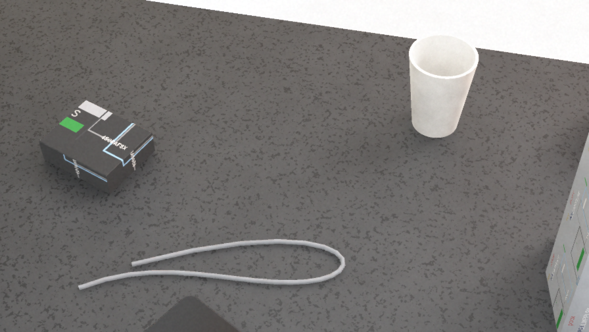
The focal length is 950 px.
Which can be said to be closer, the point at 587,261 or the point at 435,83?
the point at 587,261

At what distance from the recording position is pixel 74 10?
1.18m

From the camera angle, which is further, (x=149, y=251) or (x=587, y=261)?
(x=149, y=251)

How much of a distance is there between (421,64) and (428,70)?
1.6 cm

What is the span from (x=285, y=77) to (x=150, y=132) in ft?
0.60

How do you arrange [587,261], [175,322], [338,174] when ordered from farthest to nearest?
[338,174] > [175,322] > [587,261]

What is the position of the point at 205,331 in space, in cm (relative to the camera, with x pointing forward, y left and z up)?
(85.6, 8.0, -14.8)

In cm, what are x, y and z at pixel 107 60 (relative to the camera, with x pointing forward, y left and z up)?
(111.9, 21.9, 12.3)

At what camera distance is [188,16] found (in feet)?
3.85

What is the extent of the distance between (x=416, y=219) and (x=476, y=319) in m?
0.13

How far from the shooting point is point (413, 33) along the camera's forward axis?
7.443ft

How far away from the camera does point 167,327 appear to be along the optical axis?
0.86 m

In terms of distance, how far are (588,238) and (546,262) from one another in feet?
0.50

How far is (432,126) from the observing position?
1014 mm

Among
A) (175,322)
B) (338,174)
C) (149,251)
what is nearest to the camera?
(175,322)

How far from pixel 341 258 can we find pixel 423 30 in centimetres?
144.5

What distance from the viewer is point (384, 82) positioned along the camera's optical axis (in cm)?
108.9

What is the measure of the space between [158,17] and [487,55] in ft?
1.31

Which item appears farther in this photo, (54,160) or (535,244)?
(54,160)

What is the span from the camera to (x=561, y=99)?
42.03 inches

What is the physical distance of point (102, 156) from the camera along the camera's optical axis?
0.97m

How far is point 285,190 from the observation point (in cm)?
97.9

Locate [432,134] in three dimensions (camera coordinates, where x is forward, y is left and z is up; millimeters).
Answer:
(1024, -149, 34)
